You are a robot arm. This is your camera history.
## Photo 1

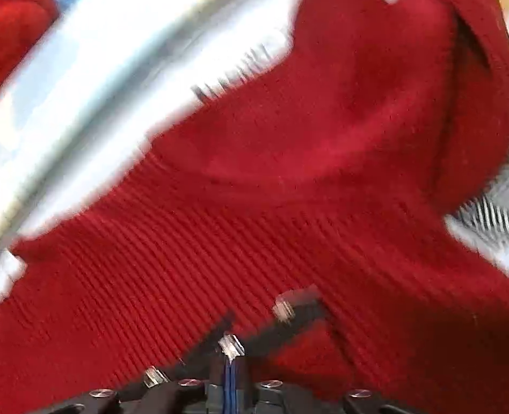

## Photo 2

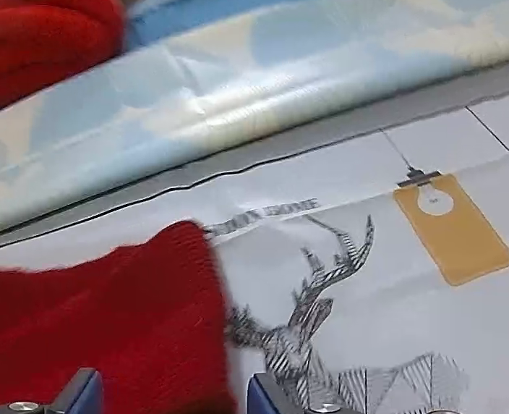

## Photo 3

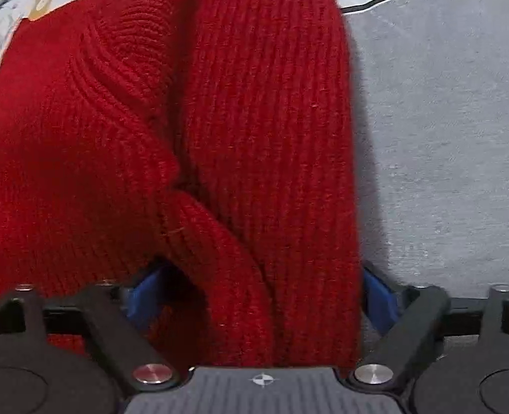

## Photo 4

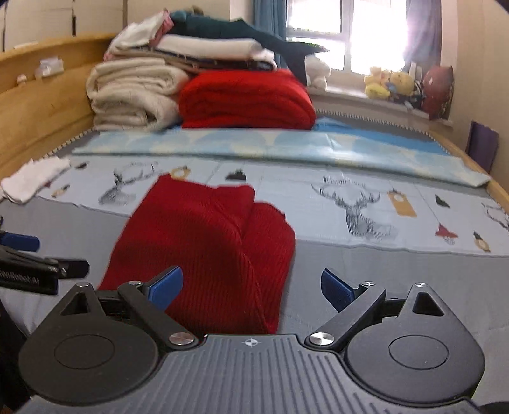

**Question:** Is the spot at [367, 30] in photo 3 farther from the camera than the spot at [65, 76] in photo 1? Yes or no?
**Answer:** No.

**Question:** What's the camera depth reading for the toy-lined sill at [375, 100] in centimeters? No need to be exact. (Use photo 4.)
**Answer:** 118cm.

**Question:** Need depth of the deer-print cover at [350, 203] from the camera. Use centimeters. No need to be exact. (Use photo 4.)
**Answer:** 55cm.

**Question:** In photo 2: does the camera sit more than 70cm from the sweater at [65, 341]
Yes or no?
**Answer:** No.

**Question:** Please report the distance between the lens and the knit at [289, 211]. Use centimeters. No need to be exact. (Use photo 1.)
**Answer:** 20cm.

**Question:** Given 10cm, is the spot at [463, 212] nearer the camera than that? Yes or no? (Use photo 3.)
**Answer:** No.

